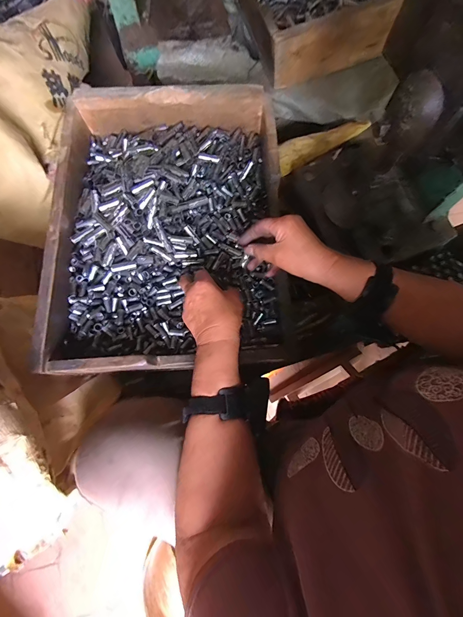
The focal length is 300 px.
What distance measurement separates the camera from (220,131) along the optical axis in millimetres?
534

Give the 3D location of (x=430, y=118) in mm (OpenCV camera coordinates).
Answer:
(210, -201, 318)

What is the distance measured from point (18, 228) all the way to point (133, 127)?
382 millimetres

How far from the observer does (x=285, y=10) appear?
0.623 meters

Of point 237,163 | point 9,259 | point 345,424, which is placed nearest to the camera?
point 345,424

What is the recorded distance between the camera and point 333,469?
0.294 metres

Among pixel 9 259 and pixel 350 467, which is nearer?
pixel 350 467

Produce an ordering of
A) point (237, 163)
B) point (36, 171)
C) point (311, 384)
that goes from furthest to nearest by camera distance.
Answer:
point (311, 384) > point (36, 171) > point (237, 163)

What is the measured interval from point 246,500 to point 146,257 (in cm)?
36.8

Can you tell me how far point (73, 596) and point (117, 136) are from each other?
1.016 m

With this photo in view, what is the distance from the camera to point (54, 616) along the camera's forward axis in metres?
0.677

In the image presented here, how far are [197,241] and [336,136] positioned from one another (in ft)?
1.109

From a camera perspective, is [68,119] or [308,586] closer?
[308,586]

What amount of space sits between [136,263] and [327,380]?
60.2 cm

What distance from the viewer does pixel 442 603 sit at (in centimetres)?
16.9

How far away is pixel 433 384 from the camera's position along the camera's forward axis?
11.80 inches

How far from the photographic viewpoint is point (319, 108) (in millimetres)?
624

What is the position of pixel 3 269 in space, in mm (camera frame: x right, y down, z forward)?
(-708, -123, 938)

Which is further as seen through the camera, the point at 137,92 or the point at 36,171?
the point at 36,171

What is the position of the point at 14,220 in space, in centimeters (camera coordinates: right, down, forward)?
(-49.2, -19.9, 68.2)

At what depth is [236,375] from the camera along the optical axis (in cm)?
36.9

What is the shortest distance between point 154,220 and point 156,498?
38.5cm

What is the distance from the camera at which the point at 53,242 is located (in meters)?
0.435
